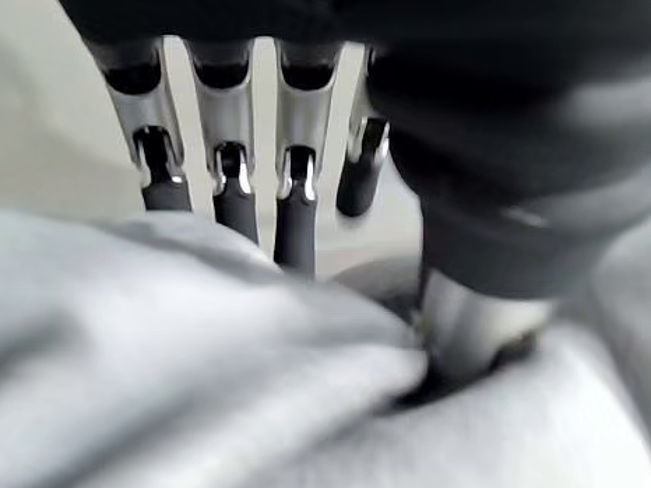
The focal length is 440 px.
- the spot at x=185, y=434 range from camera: 6.4 centimetres.
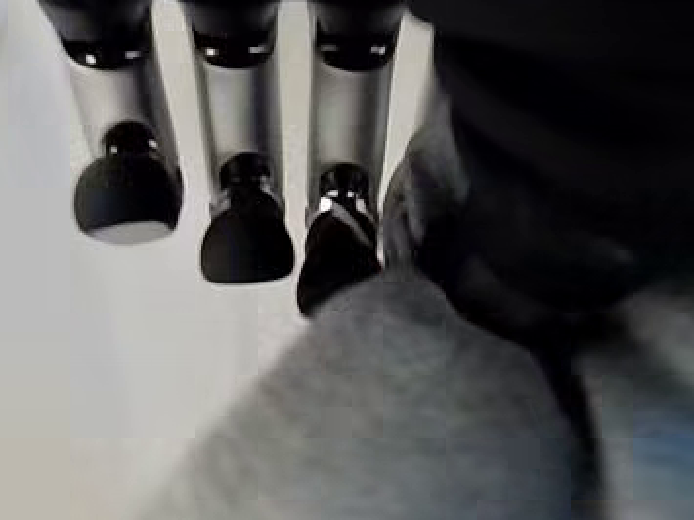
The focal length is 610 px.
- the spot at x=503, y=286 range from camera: 8.6 centimetres.
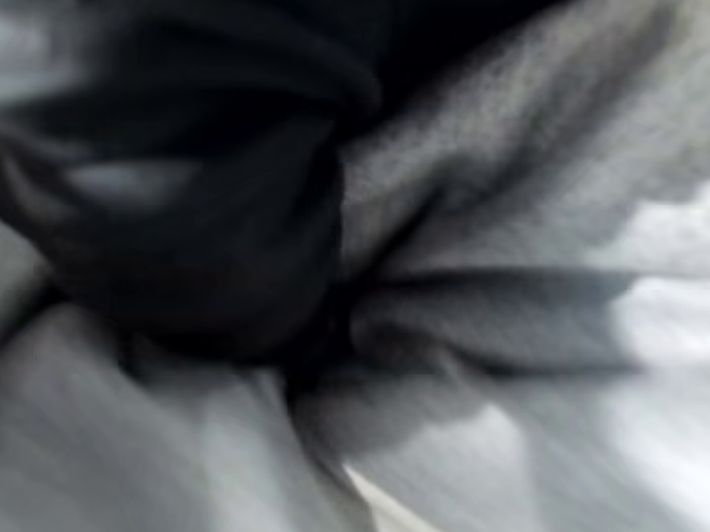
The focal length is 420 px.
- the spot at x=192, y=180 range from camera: 5.2 centimetres.
